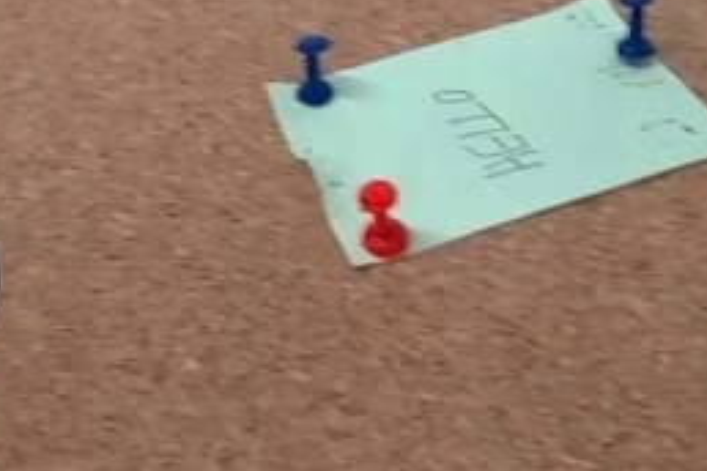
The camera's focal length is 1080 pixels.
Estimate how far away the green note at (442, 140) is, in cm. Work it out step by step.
True span ~ 7.4 cm
Edges: (313, 177), (676, 74)
Span in the image = sqrt((676 - 313)**2 + (177 - 74)**2) = 377 px
Distance = focal length * true span / span in the image = 1080 * 7.4 / 377 = 21.2 cm
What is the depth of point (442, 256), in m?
0.180
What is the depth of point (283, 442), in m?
0.158
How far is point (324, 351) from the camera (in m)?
0.168
